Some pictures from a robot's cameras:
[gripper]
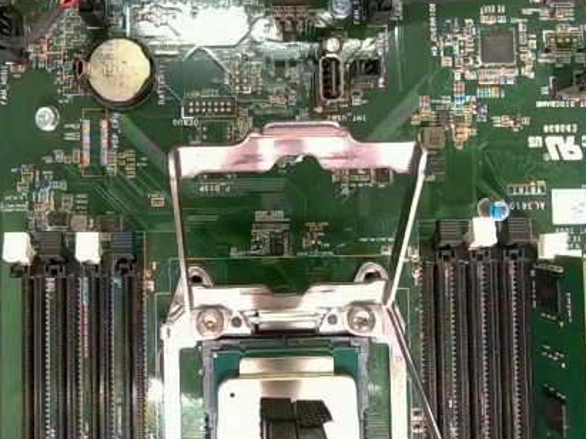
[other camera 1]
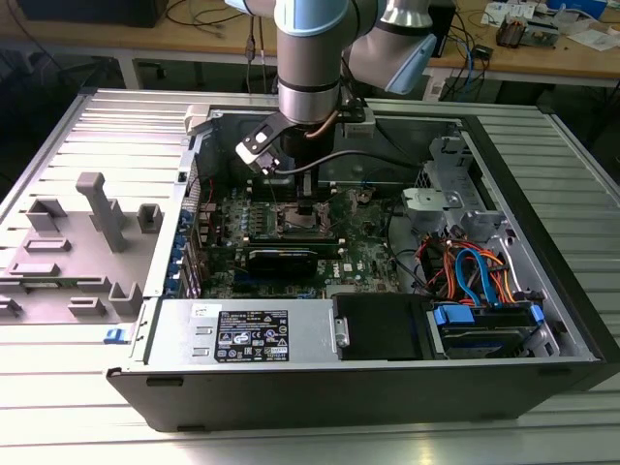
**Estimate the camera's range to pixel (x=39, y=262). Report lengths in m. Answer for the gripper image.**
Approx. 0.163 metres.

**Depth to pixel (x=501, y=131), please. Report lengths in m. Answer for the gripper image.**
Approx. 0.187 metres.

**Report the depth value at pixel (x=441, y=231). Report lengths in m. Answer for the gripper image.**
Approx. 0.171 metres.

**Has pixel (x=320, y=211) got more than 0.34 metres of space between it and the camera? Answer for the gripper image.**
No.

